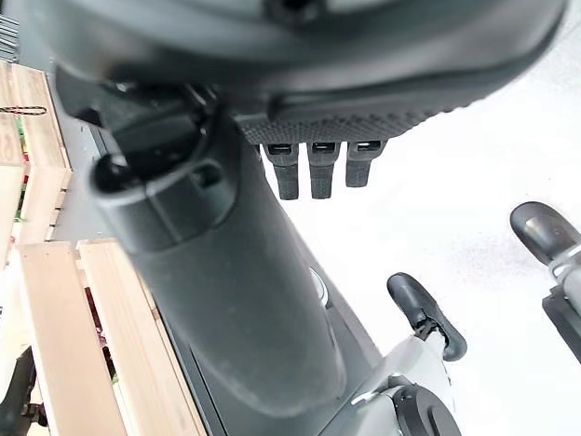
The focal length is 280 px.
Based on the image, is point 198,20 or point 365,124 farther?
point 365,124

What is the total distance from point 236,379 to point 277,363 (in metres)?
0.01

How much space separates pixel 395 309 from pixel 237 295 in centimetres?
63.4

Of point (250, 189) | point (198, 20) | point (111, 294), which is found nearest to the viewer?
point (198, 20)

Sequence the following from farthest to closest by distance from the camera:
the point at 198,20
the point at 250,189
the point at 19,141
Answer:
the point at 19,141 > the point at 250,189 > the point at 198,20

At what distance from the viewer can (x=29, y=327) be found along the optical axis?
32.6 centimetres

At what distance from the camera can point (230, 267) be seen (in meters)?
0.06

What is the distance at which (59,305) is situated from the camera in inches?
14.05

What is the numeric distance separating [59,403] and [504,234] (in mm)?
713

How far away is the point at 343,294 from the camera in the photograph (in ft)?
2.23

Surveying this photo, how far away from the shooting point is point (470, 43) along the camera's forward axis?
4.6cm

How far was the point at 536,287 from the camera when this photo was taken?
0.50m

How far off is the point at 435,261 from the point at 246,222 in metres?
0.61

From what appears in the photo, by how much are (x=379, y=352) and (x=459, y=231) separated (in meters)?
0.32

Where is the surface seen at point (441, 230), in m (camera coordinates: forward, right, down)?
(0.578, 0.309, 0.025)

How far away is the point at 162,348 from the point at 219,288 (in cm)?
40.7

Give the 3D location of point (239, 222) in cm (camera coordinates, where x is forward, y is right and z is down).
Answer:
(6.2, -1.1, 0.1)

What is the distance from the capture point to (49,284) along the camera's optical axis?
1.201 ft

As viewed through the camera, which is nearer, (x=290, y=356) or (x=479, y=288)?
(x=290, y=356)

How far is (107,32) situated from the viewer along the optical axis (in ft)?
0.14

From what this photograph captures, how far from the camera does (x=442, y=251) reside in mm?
576

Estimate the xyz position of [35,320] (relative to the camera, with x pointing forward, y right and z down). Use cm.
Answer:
(33.2, -31.3, 12.5)

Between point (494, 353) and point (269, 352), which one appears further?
point (494, 353)
